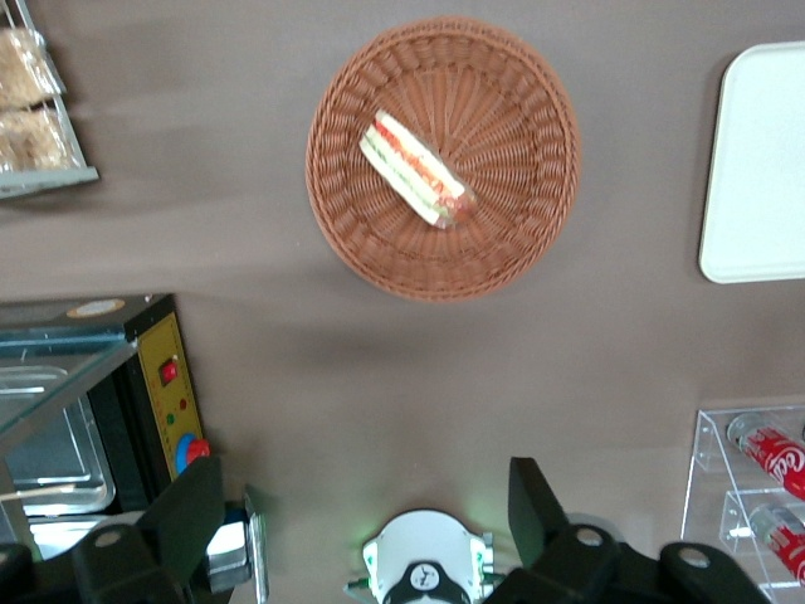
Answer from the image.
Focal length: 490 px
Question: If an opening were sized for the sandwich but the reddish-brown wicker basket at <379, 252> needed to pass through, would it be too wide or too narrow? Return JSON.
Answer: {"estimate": "too narrow"}

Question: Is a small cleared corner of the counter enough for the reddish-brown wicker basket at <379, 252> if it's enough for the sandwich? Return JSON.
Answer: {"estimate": "no"}

